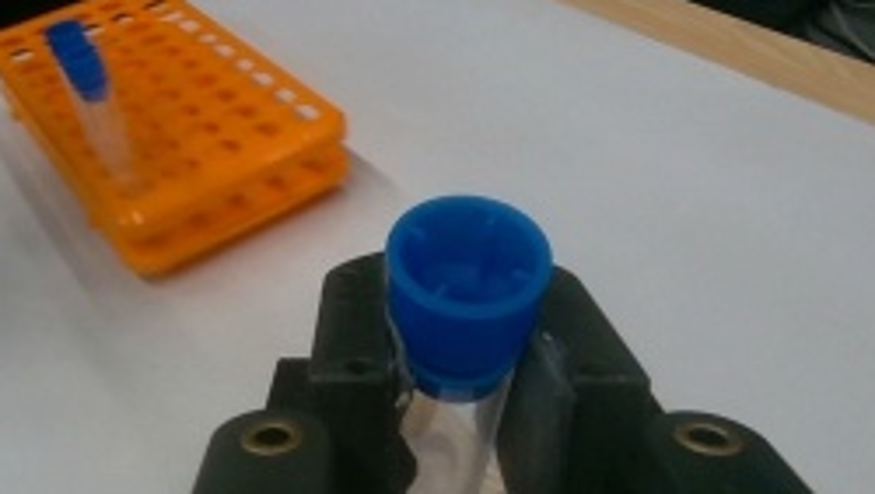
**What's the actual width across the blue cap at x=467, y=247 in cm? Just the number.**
1.5

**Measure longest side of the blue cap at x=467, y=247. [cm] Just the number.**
2.1

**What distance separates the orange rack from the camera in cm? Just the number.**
37.3

